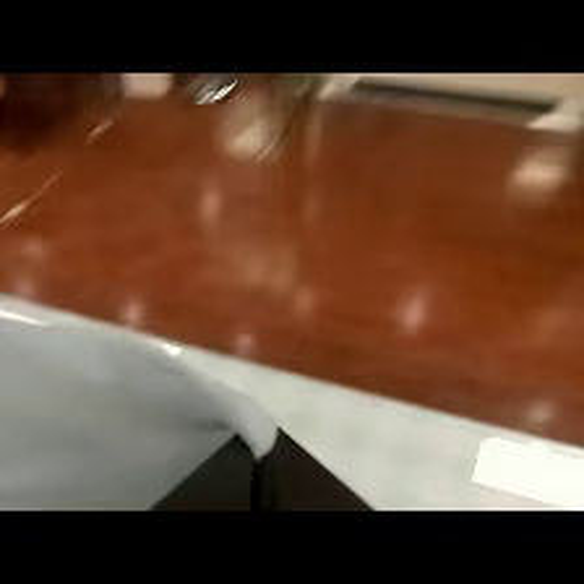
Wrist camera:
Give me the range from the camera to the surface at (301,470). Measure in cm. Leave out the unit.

15.4

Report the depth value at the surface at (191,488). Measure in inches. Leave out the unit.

5.5

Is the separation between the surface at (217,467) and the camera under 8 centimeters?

No

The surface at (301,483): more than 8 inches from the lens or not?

No

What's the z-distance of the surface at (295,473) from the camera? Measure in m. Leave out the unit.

0.152

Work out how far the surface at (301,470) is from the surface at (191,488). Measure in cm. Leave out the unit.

3.0

